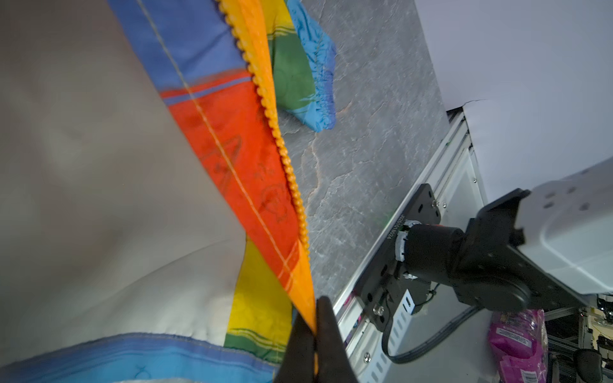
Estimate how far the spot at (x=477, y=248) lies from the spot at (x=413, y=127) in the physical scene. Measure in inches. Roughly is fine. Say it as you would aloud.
seven inches

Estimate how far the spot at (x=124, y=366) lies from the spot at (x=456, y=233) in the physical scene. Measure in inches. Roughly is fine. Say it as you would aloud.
eleven inches

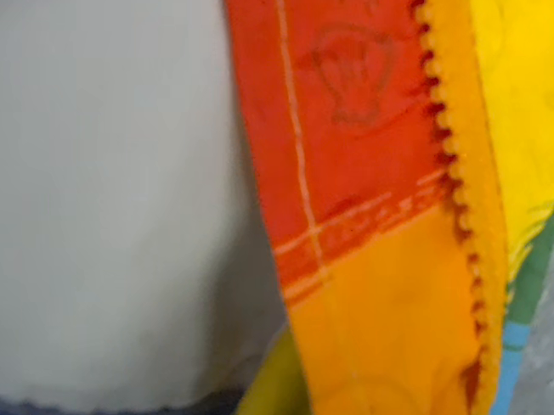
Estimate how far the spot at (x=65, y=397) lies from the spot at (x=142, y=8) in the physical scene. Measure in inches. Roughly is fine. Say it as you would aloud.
two inches

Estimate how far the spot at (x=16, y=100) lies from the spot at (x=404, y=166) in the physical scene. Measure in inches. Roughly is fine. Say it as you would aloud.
two inches

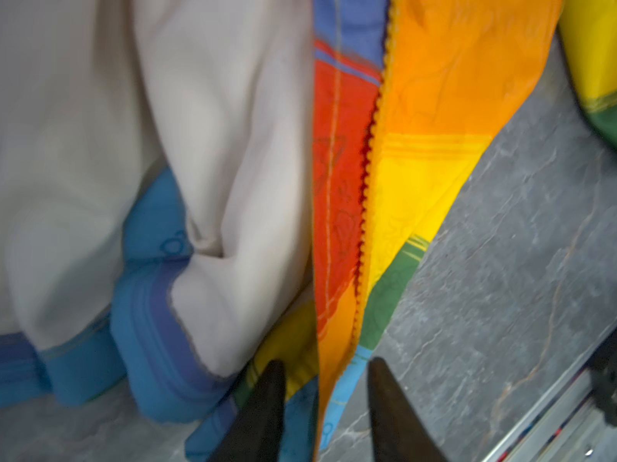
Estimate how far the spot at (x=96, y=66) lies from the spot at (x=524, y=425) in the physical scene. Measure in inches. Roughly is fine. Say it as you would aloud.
twelve inches

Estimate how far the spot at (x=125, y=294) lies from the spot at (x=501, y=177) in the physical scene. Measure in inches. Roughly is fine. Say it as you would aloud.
seven inches

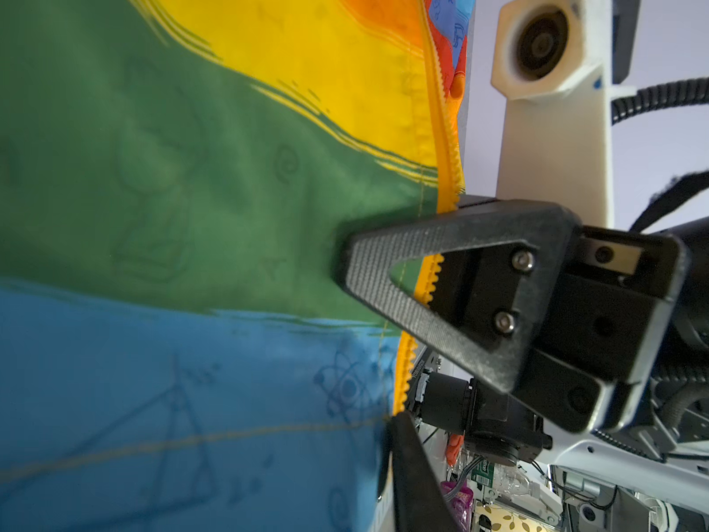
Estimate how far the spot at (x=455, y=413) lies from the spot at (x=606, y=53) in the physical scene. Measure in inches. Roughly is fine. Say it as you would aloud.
fourteen inches

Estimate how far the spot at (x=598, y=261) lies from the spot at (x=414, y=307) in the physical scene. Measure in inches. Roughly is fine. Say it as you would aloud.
three inches

